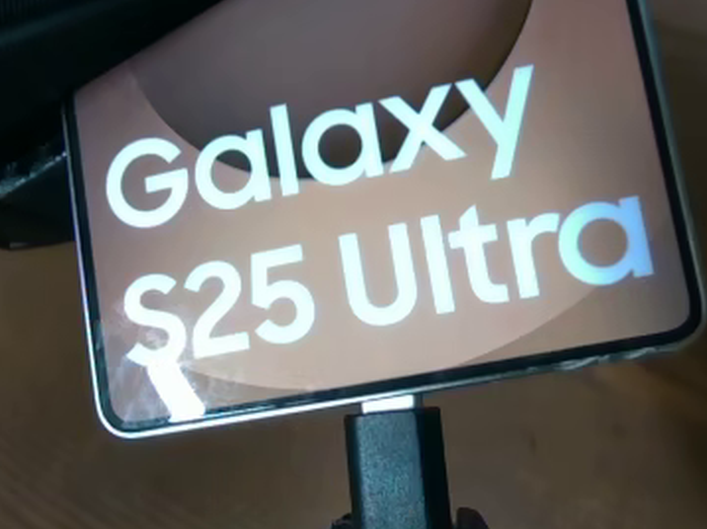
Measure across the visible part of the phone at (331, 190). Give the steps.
Actual size ≈ 7.4 cm
Edge pixels: (77, 232), (669, 135)
Apparent size = √((669 - 77)² + (232 - 135)²) = 600 px
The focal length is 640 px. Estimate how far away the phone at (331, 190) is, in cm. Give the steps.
Distance = focal length · actual size / apparent size = 640 · 7.4 / 600 = 7.9 cm
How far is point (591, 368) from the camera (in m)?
0.30
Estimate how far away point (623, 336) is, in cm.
7.1
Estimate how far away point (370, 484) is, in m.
0.08
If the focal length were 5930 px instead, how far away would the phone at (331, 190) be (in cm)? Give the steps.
Distance = focal length · actual size / apparent size = 5930 · 7.4 / 600 = 73.1 cm
